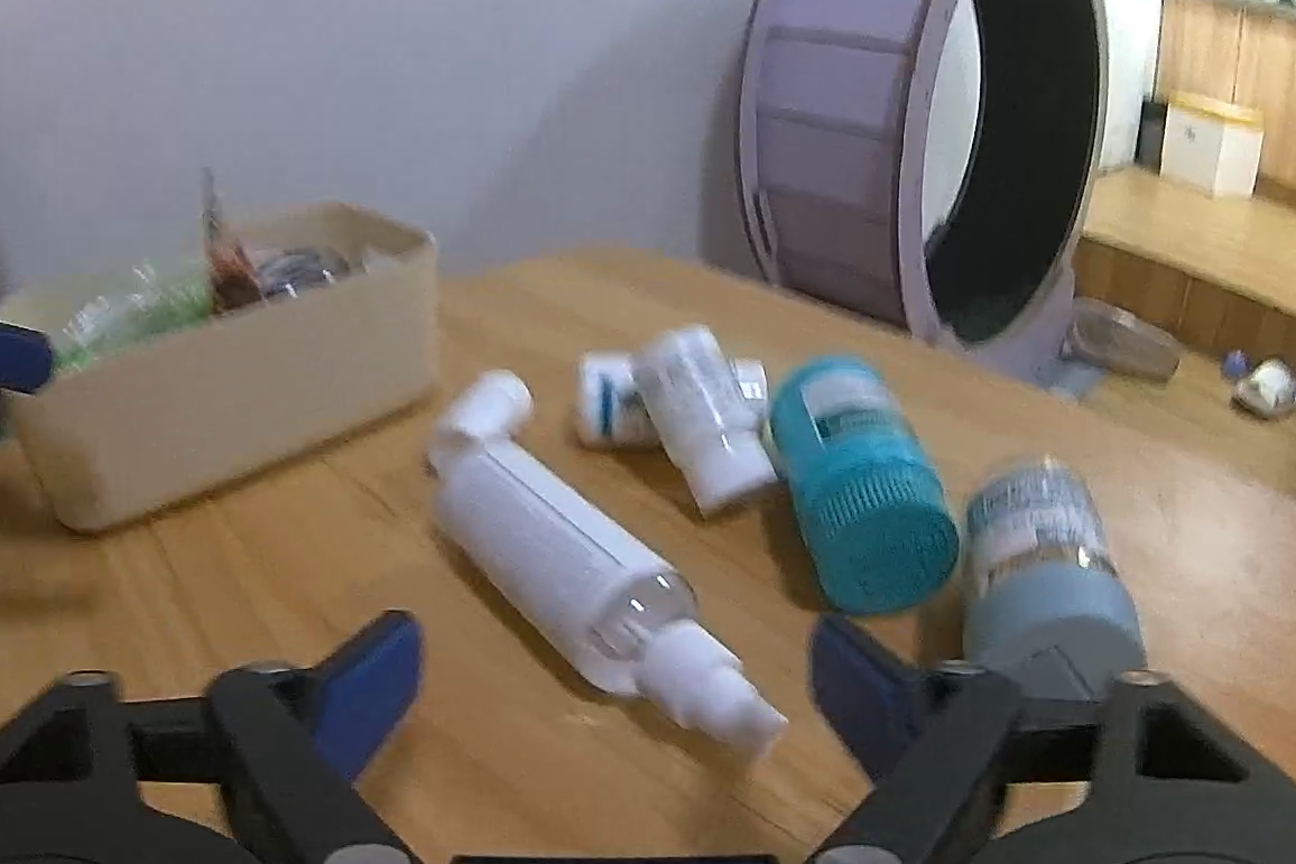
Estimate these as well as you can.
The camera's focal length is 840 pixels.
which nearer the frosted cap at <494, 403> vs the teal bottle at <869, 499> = teal bottle
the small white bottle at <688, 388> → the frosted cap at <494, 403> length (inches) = 3
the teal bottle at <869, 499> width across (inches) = 2
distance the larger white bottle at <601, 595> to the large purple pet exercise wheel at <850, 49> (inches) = 38
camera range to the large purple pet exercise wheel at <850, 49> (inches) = 38
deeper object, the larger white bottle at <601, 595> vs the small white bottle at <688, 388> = small white bottle
